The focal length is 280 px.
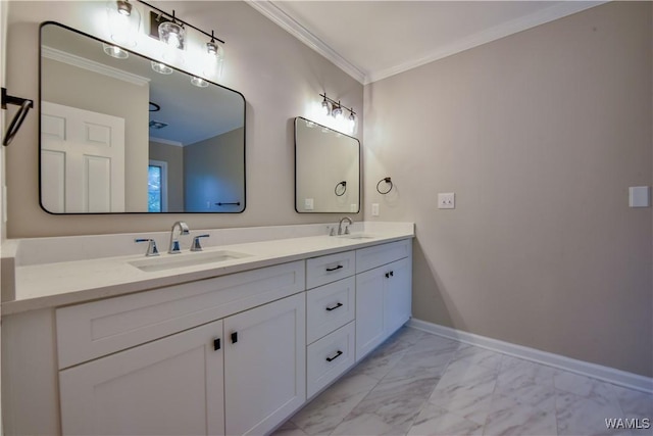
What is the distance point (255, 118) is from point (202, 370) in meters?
1.40

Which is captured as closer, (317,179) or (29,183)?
(29,183)

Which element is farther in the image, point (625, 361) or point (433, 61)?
point (433, 61)

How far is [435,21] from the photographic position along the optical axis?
193 cm

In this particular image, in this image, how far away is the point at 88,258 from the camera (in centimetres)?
113

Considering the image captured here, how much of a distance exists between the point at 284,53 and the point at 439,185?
154 centimetres

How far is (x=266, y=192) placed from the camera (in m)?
1.83

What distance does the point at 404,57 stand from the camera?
236cm

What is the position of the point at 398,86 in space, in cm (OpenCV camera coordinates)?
(65, -118, 250)

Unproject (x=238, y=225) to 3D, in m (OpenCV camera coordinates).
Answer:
(-0.53, 0.04, 1.67)

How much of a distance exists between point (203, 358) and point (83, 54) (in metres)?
1.30

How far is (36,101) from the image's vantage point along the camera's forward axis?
104 cm

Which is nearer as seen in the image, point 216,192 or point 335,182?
point 216,192

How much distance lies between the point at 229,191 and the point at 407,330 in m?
1.86

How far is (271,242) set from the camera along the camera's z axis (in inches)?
69.1

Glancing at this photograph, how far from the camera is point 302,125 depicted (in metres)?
2.07

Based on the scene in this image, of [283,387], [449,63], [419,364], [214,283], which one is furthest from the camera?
[449,63]

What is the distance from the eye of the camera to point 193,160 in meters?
1.49

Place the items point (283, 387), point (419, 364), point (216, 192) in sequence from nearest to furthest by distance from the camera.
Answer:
point (283, 387) < point (216, 192) < point (419, 364)

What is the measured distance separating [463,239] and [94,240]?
2.27m

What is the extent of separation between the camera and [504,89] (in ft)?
6.54

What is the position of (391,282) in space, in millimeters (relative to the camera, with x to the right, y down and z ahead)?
(482, 478, 2068)

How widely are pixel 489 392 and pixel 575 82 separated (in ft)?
6.42
